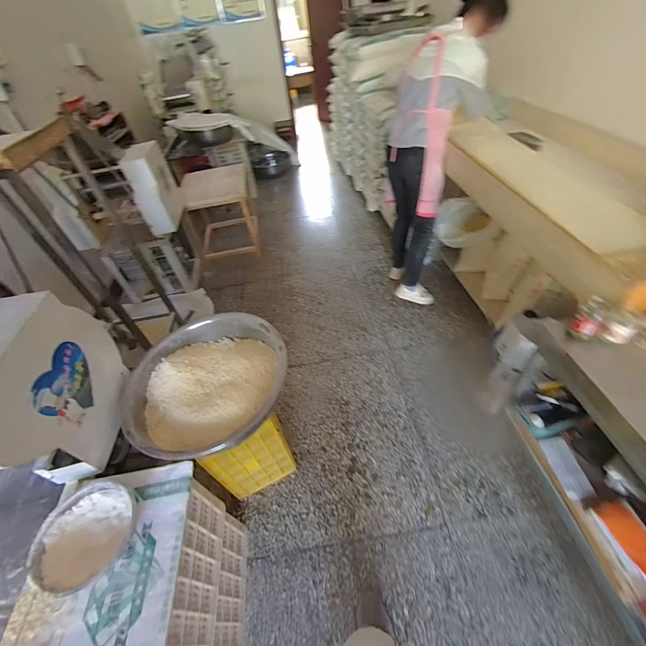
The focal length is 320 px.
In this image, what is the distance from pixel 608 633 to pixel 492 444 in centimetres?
60.8

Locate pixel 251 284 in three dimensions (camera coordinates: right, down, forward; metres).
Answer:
(-0.561, -0.304, 2.474)

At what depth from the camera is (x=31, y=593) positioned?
0.663 meters

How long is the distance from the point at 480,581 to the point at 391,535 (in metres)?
0.311

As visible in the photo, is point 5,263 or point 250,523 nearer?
point 5,263

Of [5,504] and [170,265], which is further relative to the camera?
[170,265]

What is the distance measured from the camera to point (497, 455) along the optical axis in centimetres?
137.2

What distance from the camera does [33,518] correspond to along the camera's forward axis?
0.891 m

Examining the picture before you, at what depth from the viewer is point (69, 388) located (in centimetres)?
81.8

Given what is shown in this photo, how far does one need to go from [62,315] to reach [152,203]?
119.0cm

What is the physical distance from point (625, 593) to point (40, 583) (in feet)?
4.553

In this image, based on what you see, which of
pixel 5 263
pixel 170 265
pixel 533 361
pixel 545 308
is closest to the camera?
pixel 5 263

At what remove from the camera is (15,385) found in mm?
660

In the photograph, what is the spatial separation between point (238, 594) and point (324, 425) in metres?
0.703

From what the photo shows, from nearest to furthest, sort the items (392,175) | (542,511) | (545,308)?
1. (542,511)
2. (545,308)
3. (392,175)

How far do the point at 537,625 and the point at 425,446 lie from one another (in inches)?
24.34

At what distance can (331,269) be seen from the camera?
2.519 m

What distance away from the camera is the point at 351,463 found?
1.403 m

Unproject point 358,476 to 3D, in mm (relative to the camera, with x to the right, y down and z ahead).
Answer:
(152, 660, 1357)

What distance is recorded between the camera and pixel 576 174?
4.790 ft

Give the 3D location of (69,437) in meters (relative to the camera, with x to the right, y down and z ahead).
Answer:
(-0.636, 0.286, 0.792)

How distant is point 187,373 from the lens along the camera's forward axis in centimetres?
105.4

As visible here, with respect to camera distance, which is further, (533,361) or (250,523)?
(250,523)
